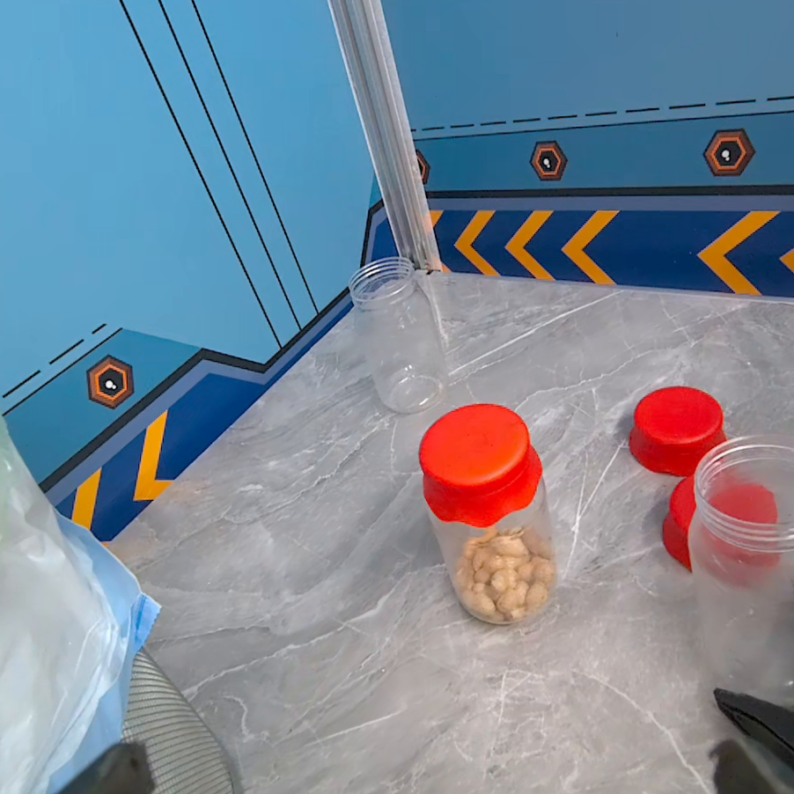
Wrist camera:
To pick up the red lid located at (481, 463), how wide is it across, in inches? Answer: Around 2.5 inches
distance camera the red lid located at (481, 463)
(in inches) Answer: Around 12.8 inches
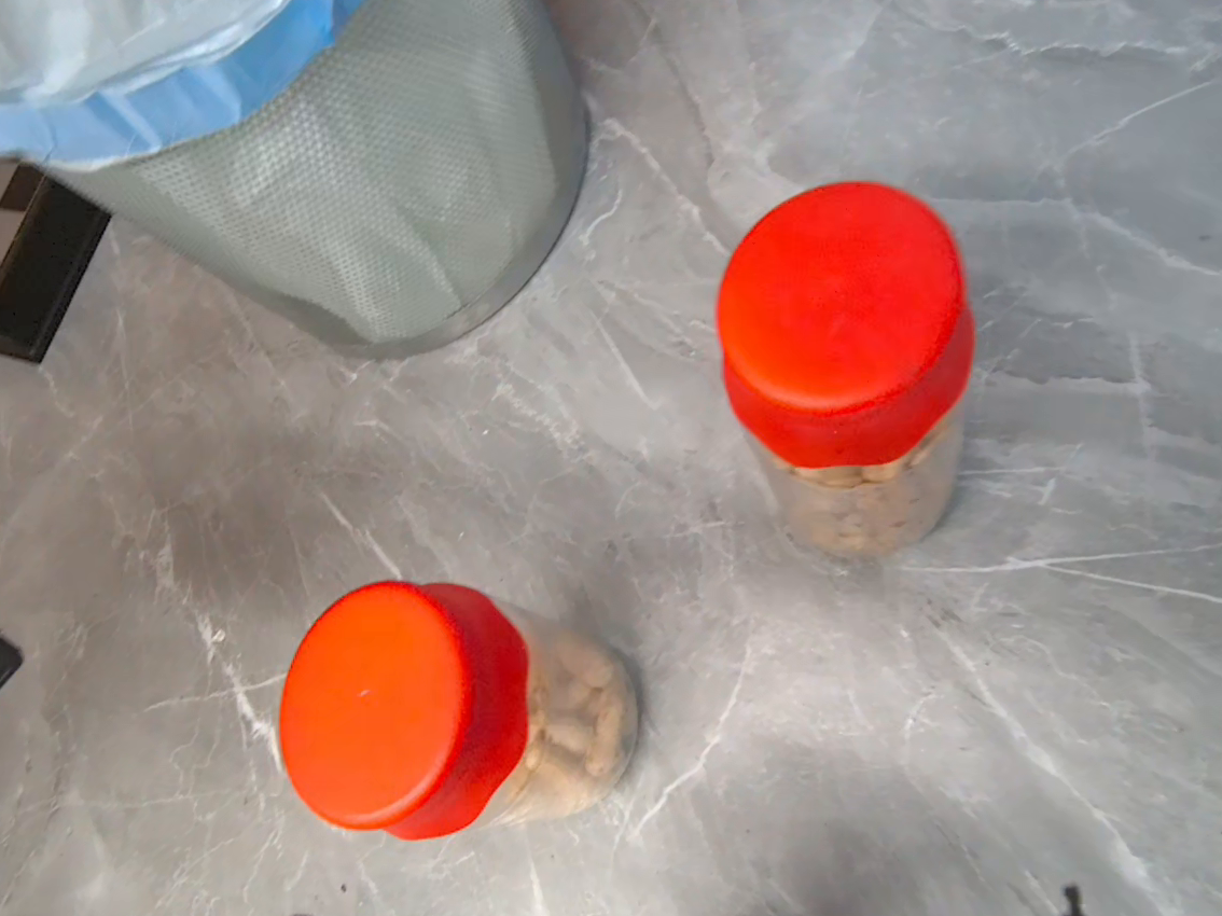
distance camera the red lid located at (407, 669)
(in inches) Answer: Around 8.0 inches
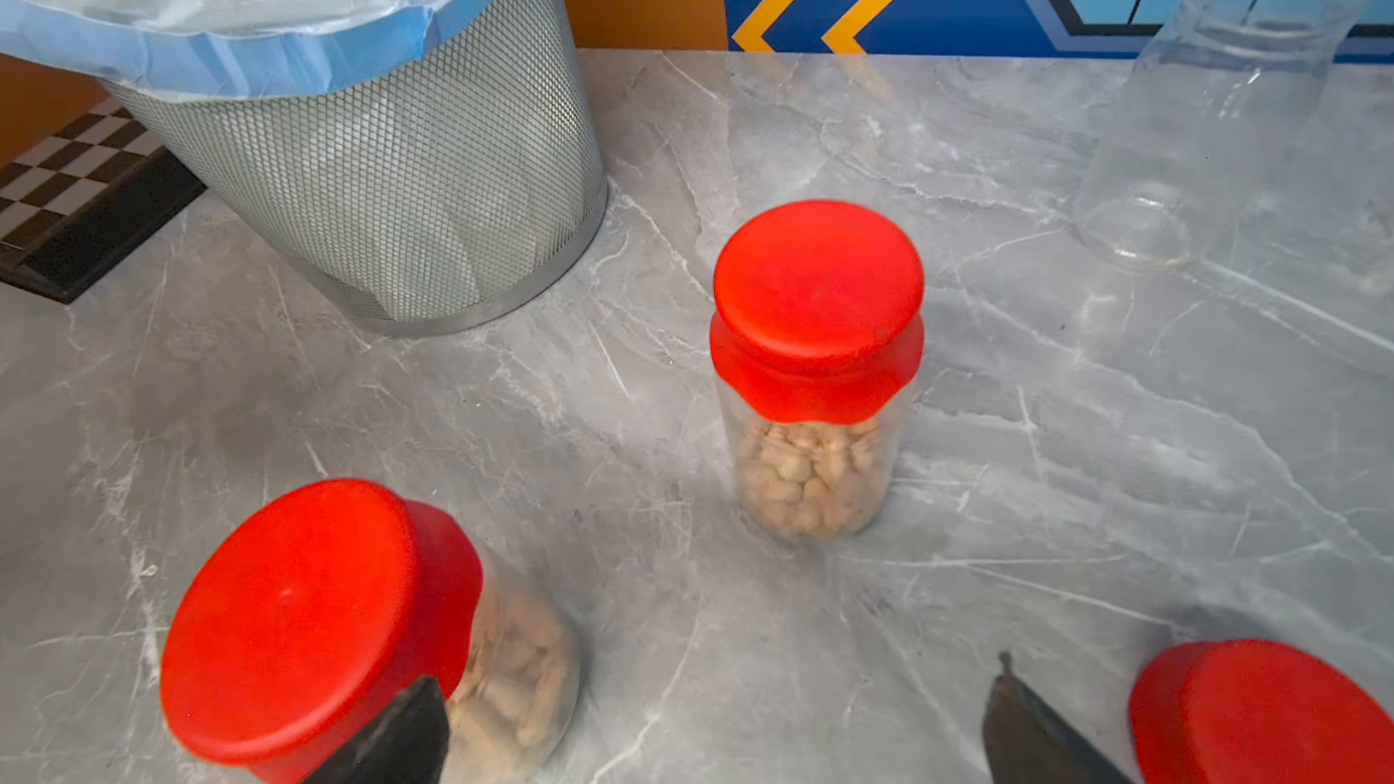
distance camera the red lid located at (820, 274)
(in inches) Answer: Around 6.9 inches
